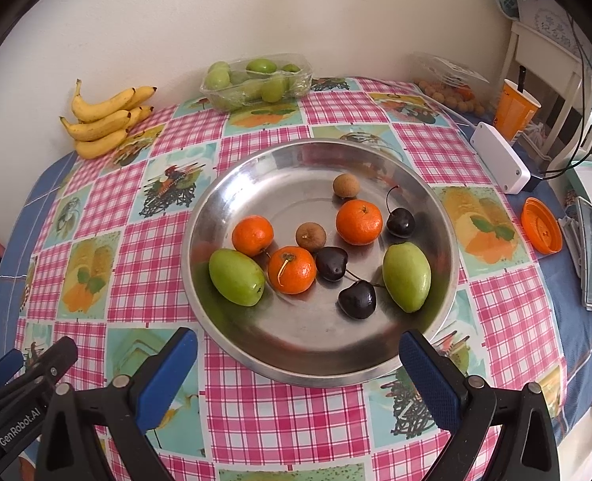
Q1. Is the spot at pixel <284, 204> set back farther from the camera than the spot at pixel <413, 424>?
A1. yes

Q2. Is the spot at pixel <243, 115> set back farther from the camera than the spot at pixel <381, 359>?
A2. yes

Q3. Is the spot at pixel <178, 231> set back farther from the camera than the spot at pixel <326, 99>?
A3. no

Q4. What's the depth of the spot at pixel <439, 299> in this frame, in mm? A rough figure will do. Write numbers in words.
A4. one hundred fifty-eight millimetres

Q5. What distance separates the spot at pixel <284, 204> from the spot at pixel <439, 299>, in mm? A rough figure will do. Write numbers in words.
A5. one hundred seventy millimetres

